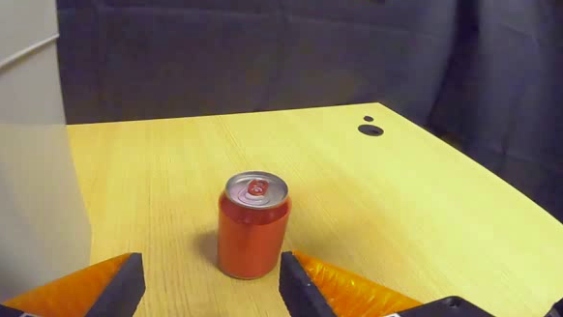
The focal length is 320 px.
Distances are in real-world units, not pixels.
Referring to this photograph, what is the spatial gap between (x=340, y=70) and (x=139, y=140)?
0.466 meters

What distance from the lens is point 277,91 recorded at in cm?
65.1

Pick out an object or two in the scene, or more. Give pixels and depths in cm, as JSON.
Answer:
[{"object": "bench", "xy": [418, 195], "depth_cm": 46.8}]

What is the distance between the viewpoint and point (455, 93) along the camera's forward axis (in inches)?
31.35

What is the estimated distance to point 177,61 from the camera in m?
0.514

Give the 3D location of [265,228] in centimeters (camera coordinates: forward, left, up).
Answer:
(26.5, 1.2, -7.0)

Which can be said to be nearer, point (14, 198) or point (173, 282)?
point (14, 198)

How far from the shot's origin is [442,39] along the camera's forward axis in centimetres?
71.9

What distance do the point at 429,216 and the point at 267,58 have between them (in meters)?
0.442

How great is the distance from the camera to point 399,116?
742 mm

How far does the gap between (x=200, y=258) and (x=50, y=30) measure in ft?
0.969

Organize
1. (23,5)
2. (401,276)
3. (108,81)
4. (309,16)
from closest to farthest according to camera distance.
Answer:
(23,5) < (401,276) < (108,81) < (309,16)

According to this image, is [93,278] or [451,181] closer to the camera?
[93,278]

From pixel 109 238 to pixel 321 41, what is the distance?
1.842 ft

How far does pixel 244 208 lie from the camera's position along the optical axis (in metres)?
0.257

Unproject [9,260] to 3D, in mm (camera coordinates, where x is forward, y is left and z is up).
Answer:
(121, 153, -79)

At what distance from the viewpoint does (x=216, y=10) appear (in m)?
0.472

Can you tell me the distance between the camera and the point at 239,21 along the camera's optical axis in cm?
50.5
